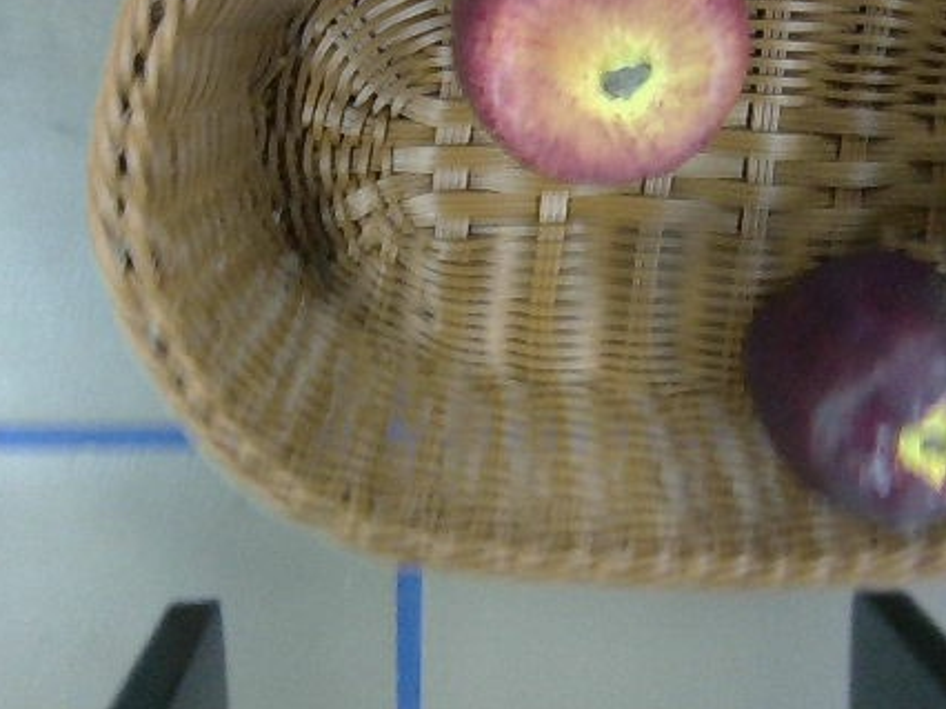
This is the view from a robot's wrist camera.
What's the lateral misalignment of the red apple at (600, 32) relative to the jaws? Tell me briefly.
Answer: For the red apple at (600, 32): 2.3 cm to the right.
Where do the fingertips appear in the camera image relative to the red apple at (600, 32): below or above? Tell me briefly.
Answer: In the camera image, the fingertips are below the red apple at (600, 32).
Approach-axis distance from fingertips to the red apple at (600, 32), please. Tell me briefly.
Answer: Looks like 10.4 cm.
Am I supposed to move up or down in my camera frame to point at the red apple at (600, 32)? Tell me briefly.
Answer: That's a move up.
